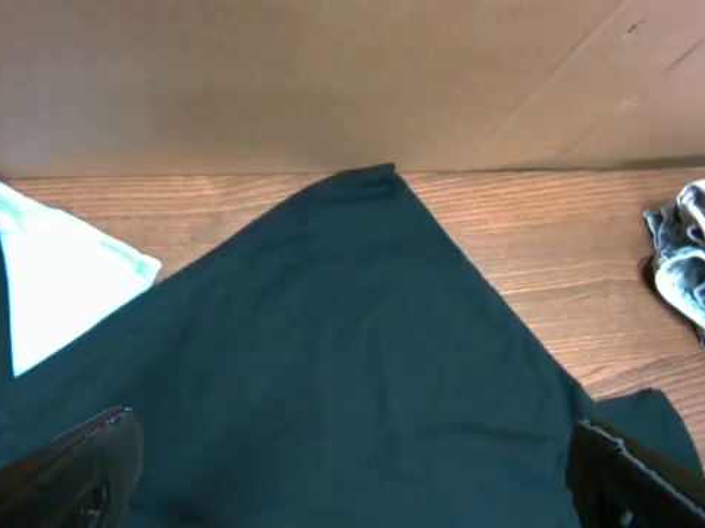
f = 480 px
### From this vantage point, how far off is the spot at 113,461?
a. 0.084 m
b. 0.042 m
a

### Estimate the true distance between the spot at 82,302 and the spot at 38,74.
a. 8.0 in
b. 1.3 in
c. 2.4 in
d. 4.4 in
a

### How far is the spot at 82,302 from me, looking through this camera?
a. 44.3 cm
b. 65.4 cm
a

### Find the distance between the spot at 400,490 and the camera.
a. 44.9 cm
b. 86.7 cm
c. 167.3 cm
a

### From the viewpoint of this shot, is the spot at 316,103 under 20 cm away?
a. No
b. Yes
a

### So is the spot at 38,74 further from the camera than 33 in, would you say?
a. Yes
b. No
b

